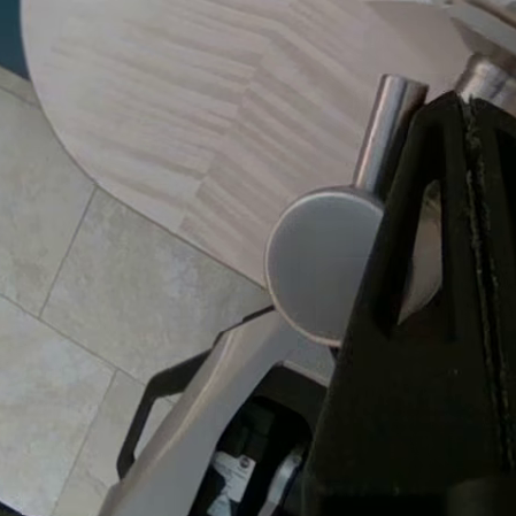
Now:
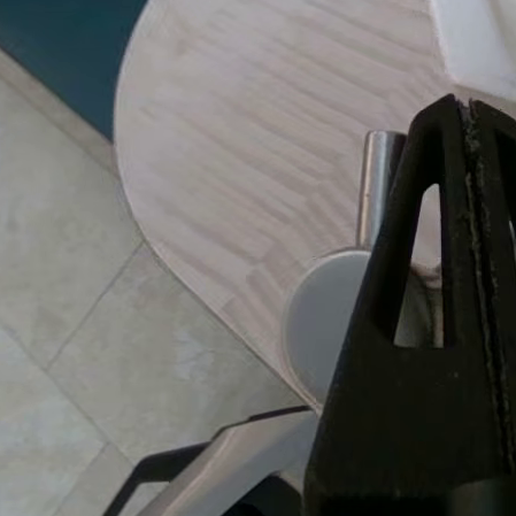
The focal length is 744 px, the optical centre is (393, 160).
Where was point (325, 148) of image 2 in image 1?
[244, 52]
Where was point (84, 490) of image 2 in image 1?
[106, 414]
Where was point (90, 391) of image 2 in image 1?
[86, 327]
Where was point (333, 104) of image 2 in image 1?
[242, 6]
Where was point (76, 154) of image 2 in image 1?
[10, 103]
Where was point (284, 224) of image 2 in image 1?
[220, 135]
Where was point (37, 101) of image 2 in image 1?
out of view
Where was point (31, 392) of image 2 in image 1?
[30, 340]
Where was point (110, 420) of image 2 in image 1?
[113, 348]
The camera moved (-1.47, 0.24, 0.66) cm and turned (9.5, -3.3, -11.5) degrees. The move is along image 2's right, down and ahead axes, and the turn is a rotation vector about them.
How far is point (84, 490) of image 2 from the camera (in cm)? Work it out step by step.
Match in image 1: (106, 414)
Lens distortion: small
With the camera's turn undone = (106, 414) rotated by (-9.5, 3.3, 11.5) degrees = (78, 490)
Shift in x = 78 − 84 = -6 px, too small to triangulate
Depth ≈ 116.8 cm
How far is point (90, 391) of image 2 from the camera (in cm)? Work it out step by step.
Match in image 1: (86, 327)
Lens distortion: small
With the camera's turn undone = (86, 327) rotated by (-9.5, 3.3, 11.5) degrees = (82, 393)
Shift in x = 82 − 90 = -8 px, too small to triangulate
Depth ≈ 122.0 cm
